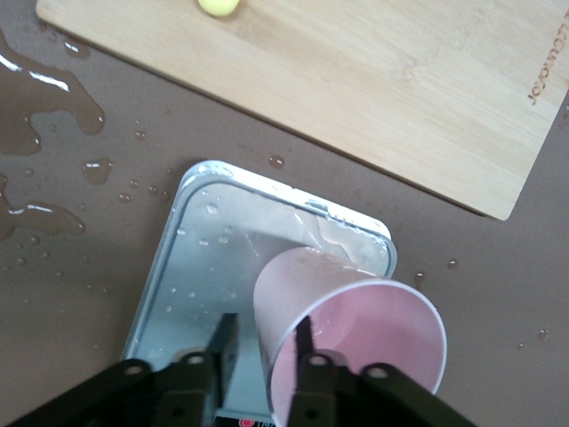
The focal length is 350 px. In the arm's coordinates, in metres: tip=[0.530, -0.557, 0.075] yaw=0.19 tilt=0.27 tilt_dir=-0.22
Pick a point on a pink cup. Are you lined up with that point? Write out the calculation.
Pink cup: at (370, 318)
Where the gripper would land: (265, 347)
Gap right in the picture ≈ 0.060 m
Gap up in the picture ≈ 0.002 m
Picture right, in the arm's axes = (cos(yaw), sin(yaw)) = (cos(0.19), sin(0.19)) = (0.982, 0.189)
Picture up, in the arm's axes = (-sin(yaw), cos(yaw)) = (-0.189, 0.982)
Move = gap right × picture right + gap up × picture up = 0.060 × (0.982, 0.189) + 0.002 × (-0.189, 0.982) = (0.059, 0.013) m
Goal = tip + move = (0.530, -0.557) + (0.059, 0.013) = (0.589, -0.544) m
Distance to move = √(0.059² + 0.013²) = 0.060 m
Lined up (within 0.02 m)? 0.060 ≥ 0.02, so no
